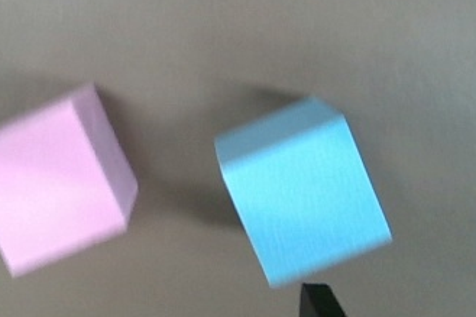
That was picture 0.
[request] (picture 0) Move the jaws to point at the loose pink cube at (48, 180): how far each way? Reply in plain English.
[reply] Jog 45 mm to the left and 19 mm up.
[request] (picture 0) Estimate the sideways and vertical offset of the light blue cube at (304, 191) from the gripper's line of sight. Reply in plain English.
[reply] Shift 70 mm to the right and 15 mm up.
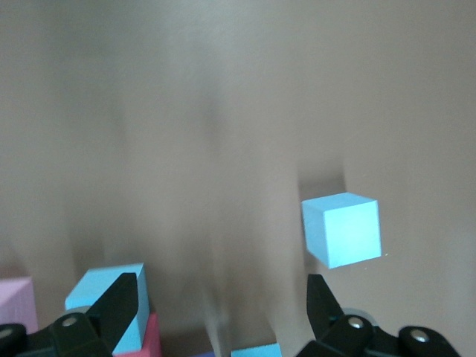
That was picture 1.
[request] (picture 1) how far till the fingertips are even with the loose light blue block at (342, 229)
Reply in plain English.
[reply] That'd be 128 mm.
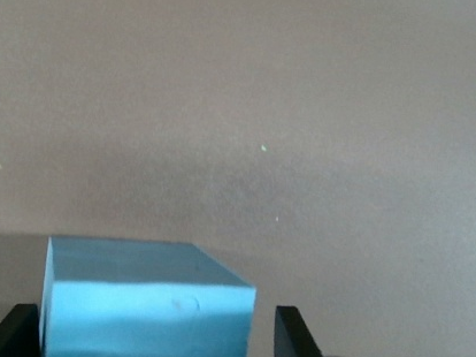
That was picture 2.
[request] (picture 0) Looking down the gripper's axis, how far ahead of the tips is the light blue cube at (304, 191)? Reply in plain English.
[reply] Approx. 87 mm.
